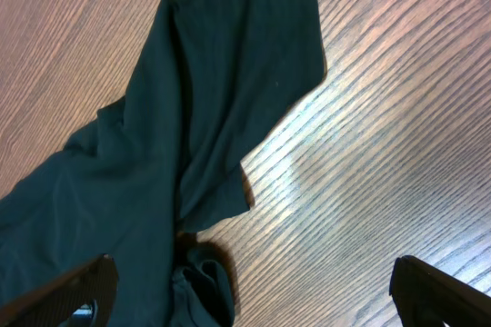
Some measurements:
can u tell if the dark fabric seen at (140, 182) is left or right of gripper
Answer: left
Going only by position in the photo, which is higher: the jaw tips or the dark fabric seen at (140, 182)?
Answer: the dark fabric seen at (140, 182)
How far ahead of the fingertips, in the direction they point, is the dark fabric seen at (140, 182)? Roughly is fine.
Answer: 17 centimetres
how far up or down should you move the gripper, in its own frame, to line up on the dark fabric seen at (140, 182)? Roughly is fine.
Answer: down by 6 centimetres
